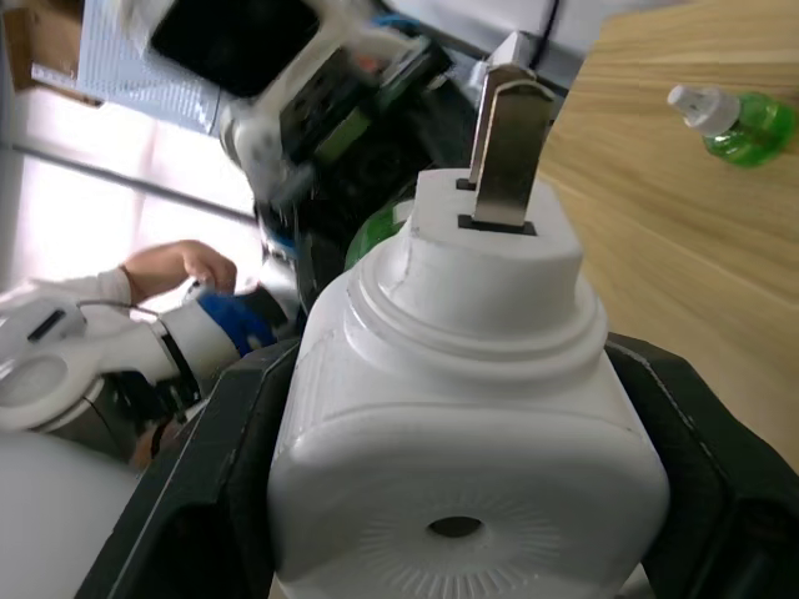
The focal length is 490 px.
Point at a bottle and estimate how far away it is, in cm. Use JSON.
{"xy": [747, 127], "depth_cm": 31.6}
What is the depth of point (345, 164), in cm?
16.1
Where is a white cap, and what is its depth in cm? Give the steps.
Pixel: (712, 111)
Edge pixels: (702, 132), (705, 87)
Size in pixels = sqrt((705 - 702)^2 + (132 - 87)^2) = 45 px
Physical size: about 2.8 cm
Depth = focal length * physical size / size in pixels = 490 * 2.8 / 45 = 30.5 cm
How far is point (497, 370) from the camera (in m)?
0.062
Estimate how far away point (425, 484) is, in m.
0.062
